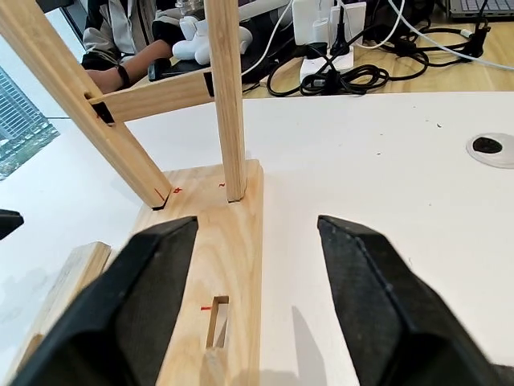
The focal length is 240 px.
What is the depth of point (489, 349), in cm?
15.5
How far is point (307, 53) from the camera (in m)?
0.462
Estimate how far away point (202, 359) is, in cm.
16.5
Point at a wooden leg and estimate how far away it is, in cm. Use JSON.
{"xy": [222, 12], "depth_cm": 15.7}
